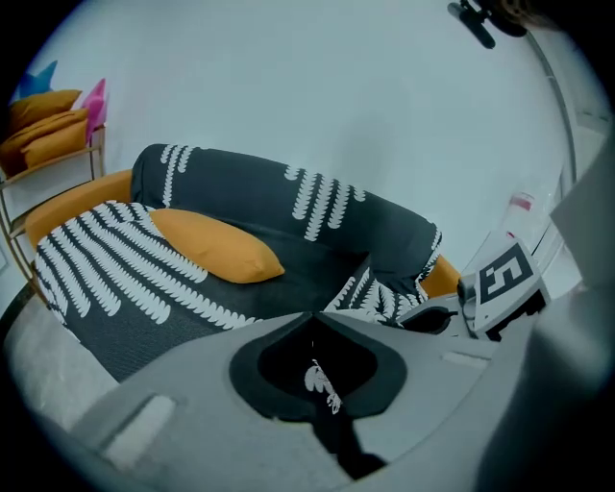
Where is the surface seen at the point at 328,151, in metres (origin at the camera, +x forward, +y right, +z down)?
(0.480, 0.062, -0.339)

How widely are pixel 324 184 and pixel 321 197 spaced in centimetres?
5.0

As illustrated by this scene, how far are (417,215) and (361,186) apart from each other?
0.29 meters

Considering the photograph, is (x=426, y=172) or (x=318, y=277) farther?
(x=426, y=172)

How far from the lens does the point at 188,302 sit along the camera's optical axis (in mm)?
244

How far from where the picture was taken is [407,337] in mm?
62

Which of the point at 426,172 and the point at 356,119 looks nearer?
the point at 356,119

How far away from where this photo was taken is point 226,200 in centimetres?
48.1

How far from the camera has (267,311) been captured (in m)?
0.29

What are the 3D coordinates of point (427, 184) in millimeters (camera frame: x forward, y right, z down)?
(514, 510, -258)

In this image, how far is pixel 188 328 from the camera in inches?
8.01

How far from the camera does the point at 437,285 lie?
524 millimetres

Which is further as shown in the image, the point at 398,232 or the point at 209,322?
the point at 398,232

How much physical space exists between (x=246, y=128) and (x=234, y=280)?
0.54m

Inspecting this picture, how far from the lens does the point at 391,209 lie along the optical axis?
53.2 centimetres

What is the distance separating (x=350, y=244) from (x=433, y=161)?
1.710ft

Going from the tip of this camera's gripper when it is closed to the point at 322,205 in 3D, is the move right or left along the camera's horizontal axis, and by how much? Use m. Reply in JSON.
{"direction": "right", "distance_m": 0.031}

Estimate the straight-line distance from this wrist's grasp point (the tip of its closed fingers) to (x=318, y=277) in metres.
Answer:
0.33

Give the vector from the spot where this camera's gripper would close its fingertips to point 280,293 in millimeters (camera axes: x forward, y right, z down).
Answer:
(236, -85, 71)

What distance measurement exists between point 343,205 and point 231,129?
1.734 feet

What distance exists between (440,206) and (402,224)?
27.3cm

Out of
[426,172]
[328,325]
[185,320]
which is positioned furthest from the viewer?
[426,172]

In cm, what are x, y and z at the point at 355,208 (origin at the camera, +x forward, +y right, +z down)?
(51.1, 16.0, -13.0)

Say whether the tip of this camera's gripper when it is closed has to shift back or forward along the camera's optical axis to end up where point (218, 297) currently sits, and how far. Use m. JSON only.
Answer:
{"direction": "forward", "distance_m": 0.177}

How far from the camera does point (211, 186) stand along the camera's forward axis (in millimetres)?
465

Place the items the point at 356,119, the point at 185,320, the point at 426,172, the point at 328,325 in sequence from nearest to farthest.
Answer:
1. the point at 328,325
2. the point at 185,320
3. the point at 356,119
4. the point at 426,172

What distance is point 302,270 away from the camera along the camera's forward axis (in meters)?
0.45
